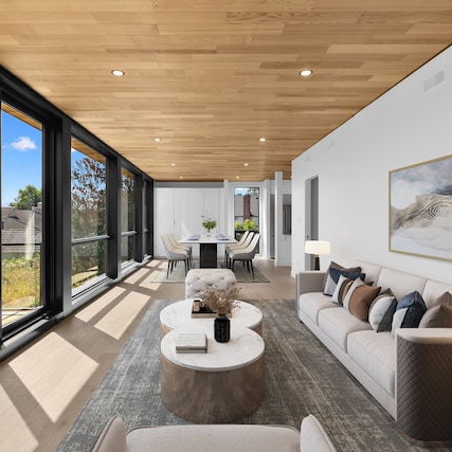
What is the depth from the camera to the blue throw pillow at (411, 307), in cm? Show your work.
Edge pixels: (414, 290), (414, 327)
Real size across the view: about 28.1 cm
Size in the image = 327 - 290 = 37 px
Focal length: about 310 px
Distance = focal length * real size / size in the image = 310 * 28.1 / 37 = 235.4 cm
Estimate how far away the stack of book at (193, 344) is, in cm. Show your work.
Edge pixels: (175, 343), (207, 342)
Real size across the view: about 24.1 cm
Size in the image = sqrt((207 - 175)^2 + (343 - 342)^2) = 32 px
Distance = focal length * real size / size in the image = 310 * 24.1 / 32 = 233.5 cm
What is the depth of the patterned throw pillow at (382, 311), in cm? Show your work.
Edge pixels: (388, 289), (377, 332)
Real size across the view: about 37.8 cm
Size in the image = sqrt((388 - 377)^2 + (332 - 289)^2) = 44 px
Distance = focal length * real size / size in the image = 310 * 37.8 / 44 = 266.3 cm
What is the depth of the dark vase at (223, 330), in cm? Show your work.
Edge pixels: (221, 314), (221, 343)
Real size across the view: about 23.4 cm
Size in the image = 343 - 314 = 29 px
Distance = focal length * real size / size in the image = 310 * 23.4 / 29 = 250.1 cm
